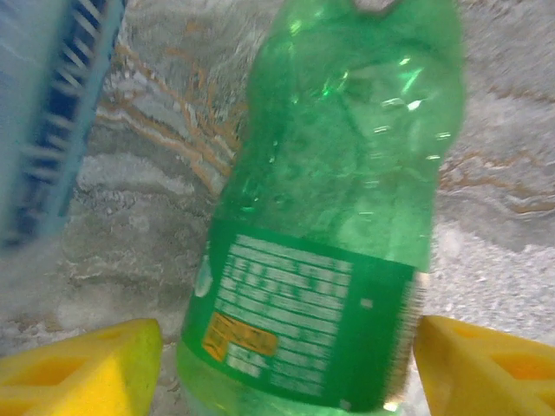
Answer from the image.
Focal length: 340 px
Of pixel column 120, row 355 and pixel column 170, row 193, is the latter farther from the camera?
A: No
B: Yes
B
What distance is pixel column 466, row 18 from the camera at?
A: 12.6 inches
B: 59.4 inches
C: 5.8 inches
D: 27.3 inches
C
Where along the depth axis is pixel column 427, row 341, counting from the camera?
A: 3.4 inches
B: 5.0 inches
C: 2.3 inches
D: 1.5 inches
A
what depth is pixel column 159, row 16 at
A: 4.8 inches
B: 1.0 inches
C: 2.8 inches
D: 1.7 inches
A
Tell me the distance from the camera to pixel column 88, row 81.
A: 2.8 inches
B: 9.0 inches
C: 5.0 inches
D: 1.6 inches
A
From this vantage point, how far off is pixel column 56, row 130?
A: 1.0 inches
B: 2.6 inches
C: 4.4 inches
D: 1.6 inches
B
Now find how far pixel column 88, row 81 is from pixel column 159, row 16.
A: 1.8 inches
B: 2.6 inches
B
